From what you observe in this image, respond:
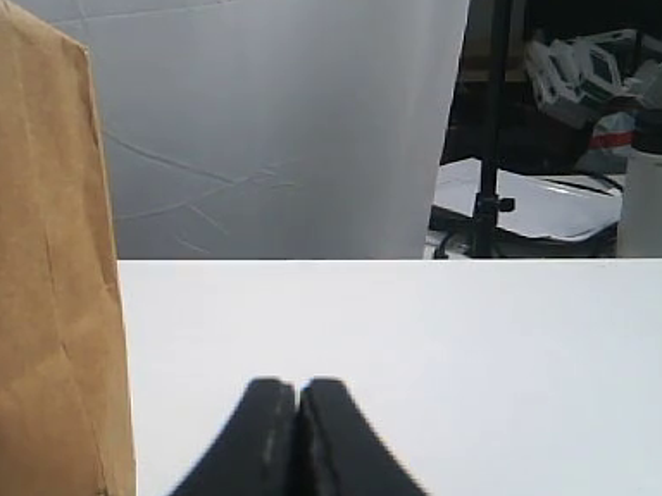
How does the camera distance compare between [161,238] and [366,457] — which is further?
[161,238]

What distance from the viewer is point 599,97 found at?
2084mm

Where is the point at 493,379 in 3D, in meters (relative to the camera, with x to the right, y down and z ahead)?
(0.105, 0.085, 0.555)

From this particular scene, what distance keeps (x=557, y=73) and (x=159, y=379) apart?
1.823 m

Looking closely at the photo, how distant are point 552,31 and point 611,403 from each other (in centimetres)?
185.0

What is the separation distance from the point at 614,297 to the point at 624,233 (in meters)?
0.361

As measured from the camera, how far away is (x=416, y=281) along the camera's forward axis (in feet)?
2.236

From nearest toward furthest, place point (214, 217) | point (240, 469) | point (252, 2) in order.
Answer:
point (240, 469) → point (252, 2) → point (214, 217)

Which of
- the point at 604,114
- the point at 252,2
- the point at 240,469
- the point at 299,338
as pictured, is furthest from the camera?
the point at 604,114

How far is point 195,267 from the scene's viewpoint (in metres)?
0.695

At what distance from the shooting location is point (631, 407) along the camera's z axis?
20.97 inches

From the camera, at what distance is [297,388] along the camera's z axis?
1.711ft

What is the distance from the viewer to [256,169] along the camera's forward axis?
3.426ft

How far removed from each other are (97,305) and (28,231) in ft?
0.172

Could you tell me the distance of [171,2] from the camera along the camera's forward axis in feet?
3.098

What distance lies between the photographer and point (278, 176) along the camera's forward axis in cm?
104.9

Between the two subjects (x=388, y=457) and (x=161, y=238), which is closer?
(x=388, y=457)

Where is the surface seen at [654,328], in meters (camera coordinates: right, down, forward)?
(0.230, 0.057, 0.624)

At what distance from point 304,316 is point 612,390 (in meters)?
0.214

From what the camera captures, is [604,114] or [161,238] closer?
[161,238]

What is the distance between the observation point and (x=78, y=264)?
31.0 centimetres

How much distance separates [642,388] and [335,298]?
22.2cm

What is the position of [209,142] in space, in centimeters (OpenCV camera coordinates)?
(-14.8, -12.9, 102.4)
